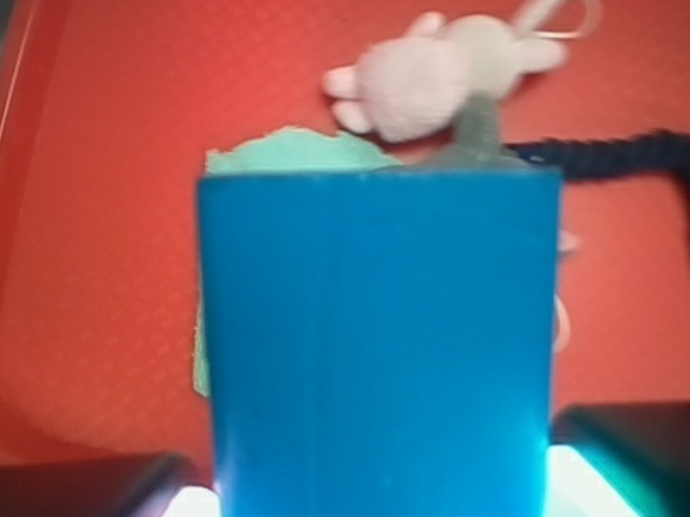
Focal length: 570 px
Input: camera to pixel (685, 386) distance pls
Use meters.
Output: 0.236
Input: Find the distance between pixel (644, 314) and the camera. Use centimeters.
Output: 23.8
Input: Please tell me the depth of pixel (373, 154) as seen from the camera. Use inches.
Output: 9.4
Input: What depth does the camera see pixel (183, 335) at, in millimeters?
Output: 242
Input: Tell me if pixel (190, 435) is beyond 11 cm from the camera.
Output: yep
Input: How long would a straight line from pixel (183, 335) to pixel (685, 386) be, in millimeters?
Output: 220
